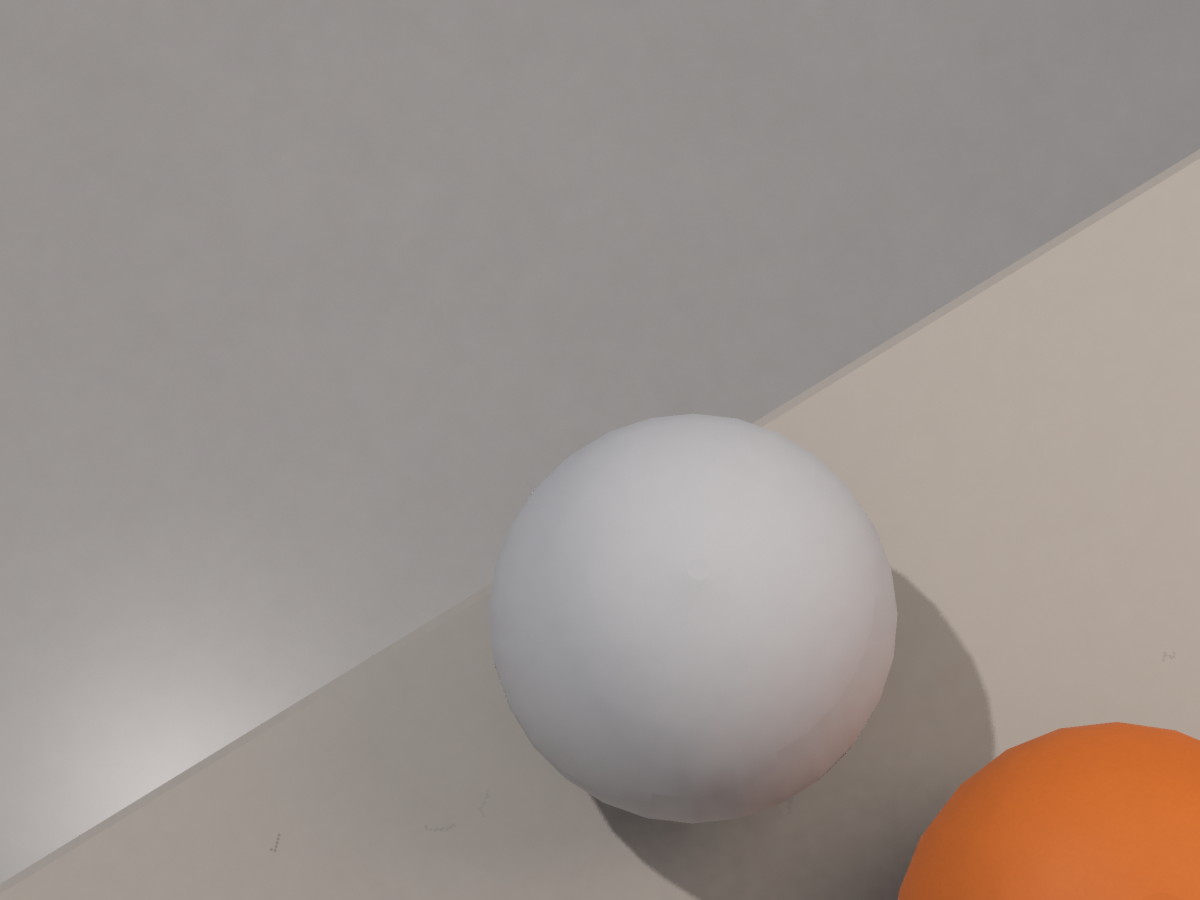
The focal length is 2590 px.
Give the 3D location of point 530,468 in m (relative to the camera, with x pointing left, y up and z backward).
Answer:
(0.034, -0.009, -1.254)

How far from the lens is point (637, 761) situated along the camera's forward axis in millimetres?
402

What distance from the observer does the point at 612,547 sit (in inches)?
15.67

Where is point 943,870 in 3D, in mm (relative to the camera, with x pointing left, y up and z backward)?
(-53, -65, -398)

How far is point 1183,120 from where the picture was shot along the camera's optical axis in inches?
51.35

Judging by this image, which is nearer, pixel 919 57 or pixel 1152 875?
pixel 1152 875

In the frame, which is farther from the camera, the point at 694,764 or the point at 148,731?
the point at 148,731

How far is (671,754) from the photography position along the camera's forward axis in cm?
39.9

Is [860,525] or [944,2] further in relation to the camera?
[944,2]

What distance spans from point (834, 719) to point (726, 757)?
1.9cm

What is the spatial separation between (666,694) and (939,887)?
0.052 metres

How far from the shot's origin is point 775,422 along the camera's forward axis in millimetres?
470

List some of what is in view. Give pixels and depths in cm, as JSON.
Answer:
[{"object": "ball", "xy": [692, 618], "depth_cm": 39.3}]

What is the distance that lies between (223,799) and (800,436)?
12.1 centimetres

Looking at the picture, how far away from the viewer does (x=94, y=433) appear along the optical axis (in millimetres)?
1260

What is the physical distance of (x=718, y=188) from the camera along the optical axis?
1.295m

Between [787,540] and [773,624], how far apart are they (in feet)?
0.044

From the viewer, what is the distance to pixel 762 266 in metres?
1.283
